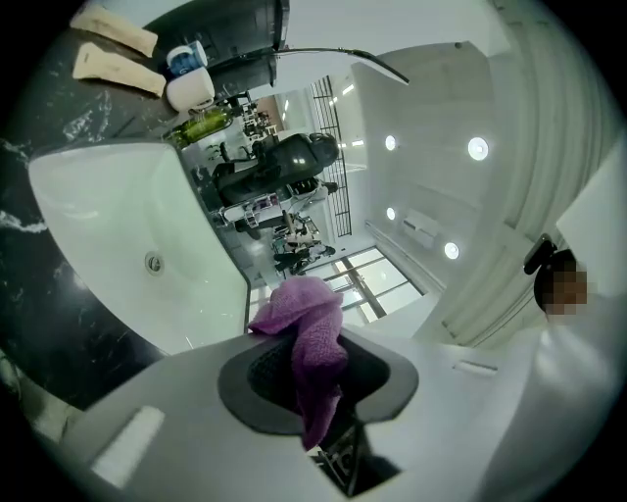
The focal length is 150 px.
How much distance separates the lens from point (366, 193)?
5.912 meters

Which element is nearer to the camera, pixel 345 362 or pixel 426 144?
pixel 345 362

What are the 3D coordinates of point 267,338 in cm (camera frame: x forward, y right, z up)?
(8.2, -2.9, -5.6)

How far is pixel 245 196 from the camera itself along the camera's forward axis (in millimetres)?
802

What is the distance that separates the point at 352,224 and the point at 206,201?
670.4cm

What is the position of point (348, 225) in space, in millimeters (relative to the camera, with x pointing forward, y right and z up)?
(6593, 1567, 1063)

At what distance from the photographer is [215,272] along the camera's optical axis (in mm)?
320

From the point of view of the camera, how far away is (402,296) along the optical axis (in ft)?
14.678

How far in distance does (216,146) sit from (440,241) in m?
5.898

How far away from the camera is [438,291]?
12.158ft

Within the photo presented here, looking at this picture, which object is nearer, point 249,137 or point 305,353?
point 305,353

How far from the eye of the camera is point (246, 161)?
832 millimetres

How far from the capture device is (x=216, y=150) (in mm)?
1611

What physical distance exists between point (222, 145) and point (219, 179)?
128.2 cm

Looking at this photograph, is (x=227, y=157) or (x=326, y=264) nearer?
(x=227, y=157)

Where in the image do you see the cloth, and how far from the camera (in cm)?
(309, 332), 8.7 cm

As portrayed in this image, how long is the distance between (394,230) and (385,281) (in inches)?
85.67

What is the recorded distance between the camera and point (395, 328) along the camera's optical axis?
339.1cm
